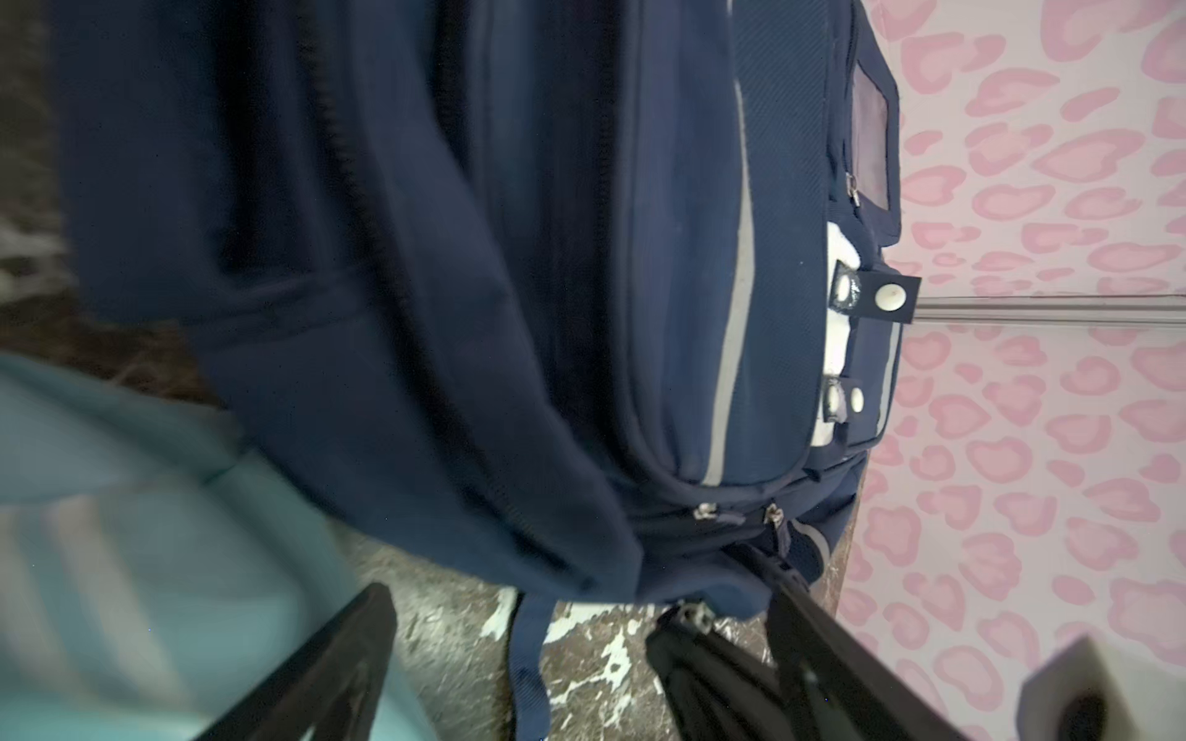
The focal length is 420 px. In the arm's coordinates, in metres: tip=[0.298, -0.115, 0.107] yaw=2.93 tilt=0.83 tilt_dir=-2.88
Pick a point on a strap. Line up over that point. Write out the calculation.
Strap: at (533, 611)
Where the gripper would land: (578, 602)
Error right in the picture ≈ 0.056 m, after correcting for the viewing angle (in raw pixels, the point is left of the landing spot)
Error up in the picture ≈ -0.077 m
Picture right, in the arm's axes = (cos(yaw), sin(yaw)) = (cos(2.93), sin(2.93)) = (-0.978, 0.210)
Picture up, in the arm's axes = (-sin(yaw), cos(yaw)) = (-0.210, -0.978)
Move = error right * picture right + error up * picture up = 0.056 * (-0.978, 0.210) + (-0.077) * (-0.210, -0.978) = (-0.039, 0.087) m
New position = tip + move = (0.298, -0.115) + (-0.039, 0.087) = (0.259, -0.028) m
Length of the move = sqrt((-0.039)^2 + 0.087^2) = 0.095 m
Already lined up (within 0.02 m)? 0.095 >= 0.02, so no
